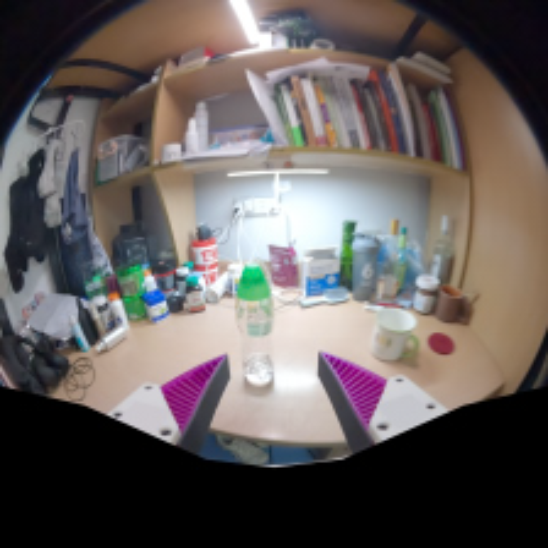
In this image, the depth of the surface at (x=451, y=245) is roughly 536 mm.
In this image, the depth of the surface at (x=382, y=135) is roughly 443 mm.
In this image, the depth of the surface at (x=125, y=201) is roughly 800 mm.
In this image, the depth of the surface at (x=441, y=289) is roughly 517 mm.
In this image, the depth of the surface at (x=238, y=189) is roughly 872 mm.
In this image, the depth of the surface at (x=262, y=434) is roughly 264 mm.
